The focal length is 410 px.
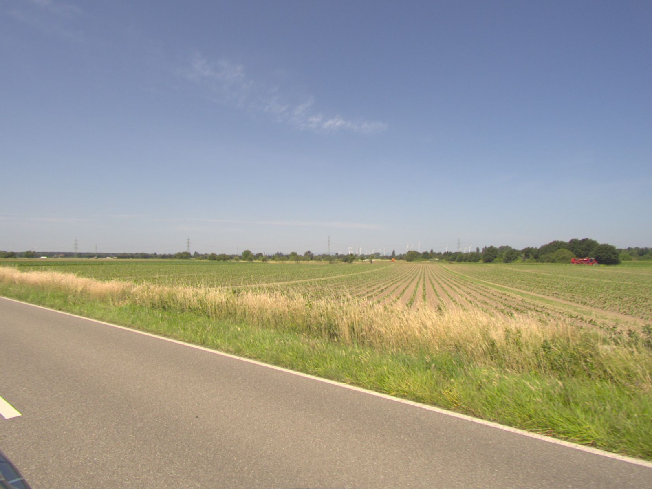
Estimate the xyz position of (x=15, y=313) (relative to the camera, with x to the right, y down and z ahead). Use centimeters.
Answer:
(-805, 174, 1012)

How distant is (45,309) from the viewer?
36.5 feet

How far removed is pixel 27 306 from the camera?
39.0 feet

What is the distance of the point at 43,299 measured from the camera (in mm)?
12462

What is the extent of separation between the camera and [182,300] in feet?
34.7

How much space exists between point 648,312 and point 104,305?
22323mm

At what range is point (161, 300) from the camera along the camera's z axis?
1109cm

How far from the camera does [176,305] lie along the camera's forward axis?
10927mm

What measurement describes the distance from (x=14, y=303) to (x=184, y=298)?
6675mm

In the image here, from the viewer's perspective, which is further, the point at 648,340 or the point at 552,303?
the point at 552,303

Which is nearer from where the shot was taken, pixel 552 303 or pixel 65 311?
pixel 65 311

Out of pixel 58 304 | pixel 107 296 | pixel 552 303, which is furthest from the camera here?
pixel 552 303

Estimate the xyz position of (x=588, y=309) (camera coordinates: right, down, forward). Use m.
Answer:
(12.56, 3.06, 20.31)

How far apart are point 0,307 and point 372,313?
1177 centimetres

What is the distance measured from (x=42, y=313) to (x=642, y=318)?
21753 mm

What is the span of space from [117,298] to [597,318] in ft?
60.6

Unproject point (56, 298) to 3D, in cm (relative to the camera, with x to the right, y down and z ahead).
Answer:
(-894, 174, 1303)

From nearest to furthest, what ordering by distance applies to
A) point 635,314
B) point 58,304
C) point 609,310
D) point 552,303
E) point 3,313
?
point 3,313, point 58,304, point 635,314, point 609,310, point 552,303

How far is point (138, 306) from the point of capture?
11722mm

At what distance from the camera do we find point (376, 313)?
1459 centimetres

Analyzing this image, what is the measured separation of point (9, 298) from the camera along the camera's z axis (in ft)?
46.6

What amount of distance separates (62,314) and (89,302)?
2259 mm

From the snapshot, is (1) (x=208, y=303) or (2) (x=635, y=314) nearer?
(1) (x=208, y=303)
